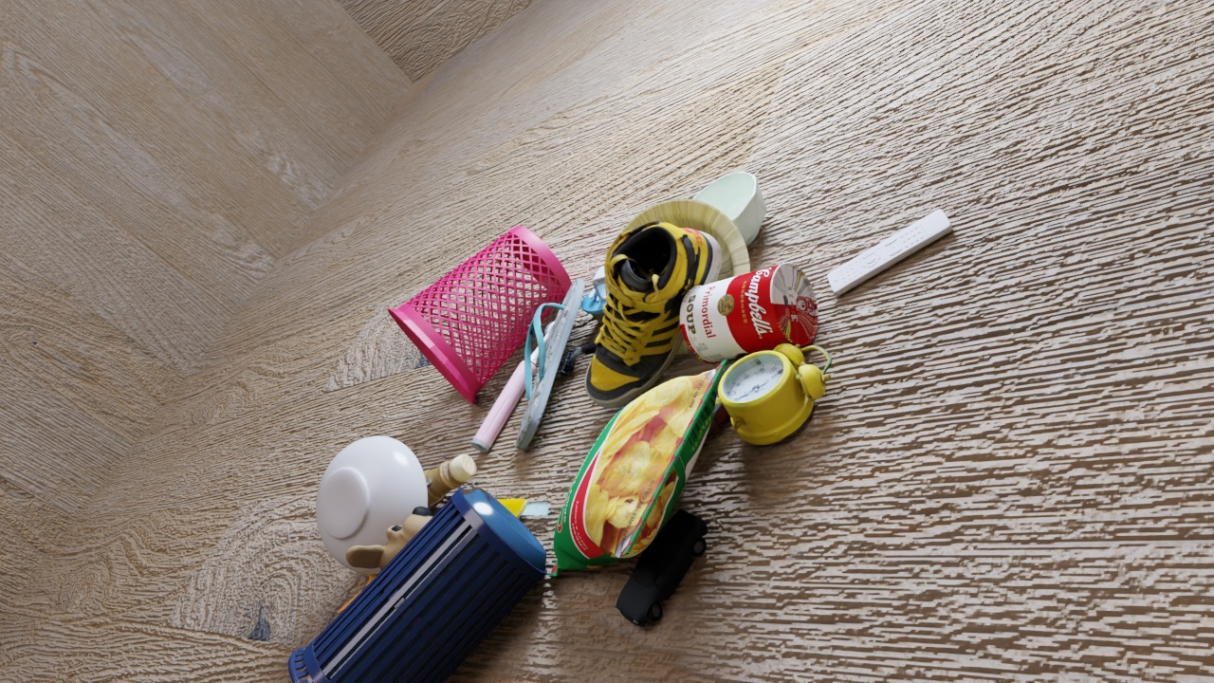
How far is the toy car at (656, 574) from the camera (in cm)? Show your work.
Edges: (696, 515), (628, 620)
Actual size across the line of sight ≈ 11.3 cm
Apparent size = √((696 − 628)² + (620 − 515)²) = 125 px
Focal length ≈ 870 px
Distance from the camera = focal length × actual size / apparent size = 870 × 11.3 / 125 = 78.6 cm
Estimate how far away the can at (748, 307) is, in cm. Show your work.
Edges: (679, 327), (816, 301)
Actual size across the line of sight ≈ 14.6 cm
Apparent size = √((816 − 679)² + (327 − 301)²) = 139 px
Distance from the camera = focal length × actual size / apparent size = 870 × 14.6 / 139 = 91.4 cm
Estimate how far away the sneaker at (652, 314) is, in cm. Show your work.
Edges: (693, 229), (594, 402)
Actual size across the line of sight ≈ 22.4 cm
Apparent size = √((693 − 594)² + (402 − 229)²) = 199 px
Distance from the camera = focal length × actual size / apparent size = 870 × 22.4 / 199 = 97.9 cm
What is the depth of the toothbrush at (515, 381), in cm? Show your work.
Edges: (557, 318), (478, 450)
Actual size across the line of sight ≈ 21.4 cm
Apparent size = √((557 − 478)² + (450 − 318)²) = 154 px
Distance from the camera = focal length × actual size / apparent size = 870 × 21.4 / 154 = 120.9 cm
